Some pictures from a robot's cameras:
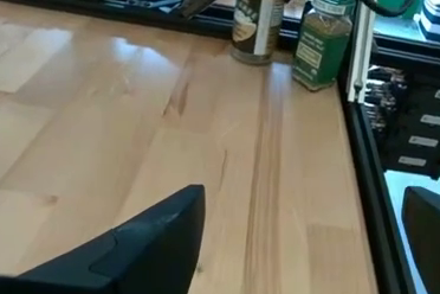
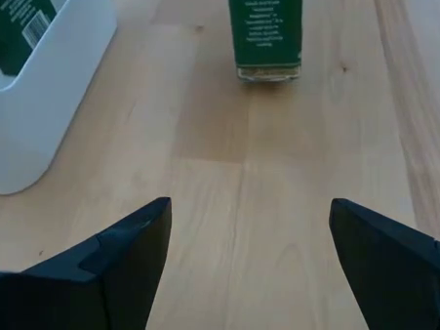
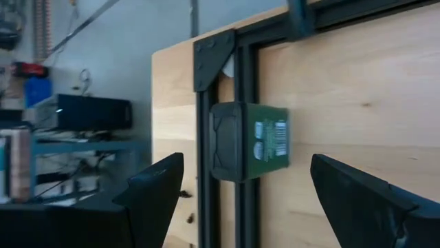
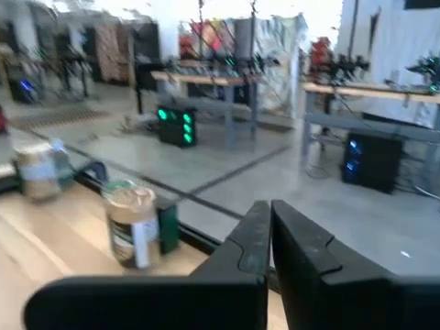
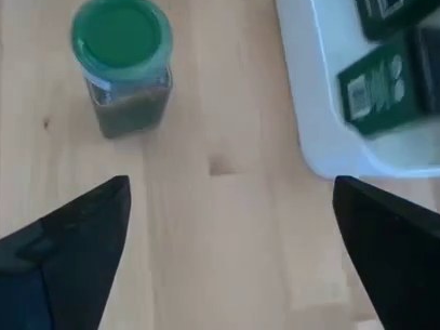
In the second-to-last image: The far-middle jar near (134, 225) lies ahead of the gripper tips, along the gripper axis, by 9 in.
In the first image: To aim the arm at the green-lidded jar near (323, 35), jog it 2 in right and 1 in up.
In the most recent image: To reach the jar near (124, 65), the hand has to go left.
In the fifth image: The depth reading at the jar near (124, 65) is 6 in.
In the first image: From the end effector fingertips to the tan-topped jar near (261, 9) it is 14 in.
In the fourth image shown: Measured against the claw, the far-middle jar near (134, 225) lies left.
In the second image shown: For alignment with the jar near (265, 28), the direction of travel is right.
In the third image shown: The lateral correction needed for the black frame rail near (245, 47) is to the right.
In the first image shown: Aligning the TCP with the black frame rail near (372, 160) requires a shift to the right.
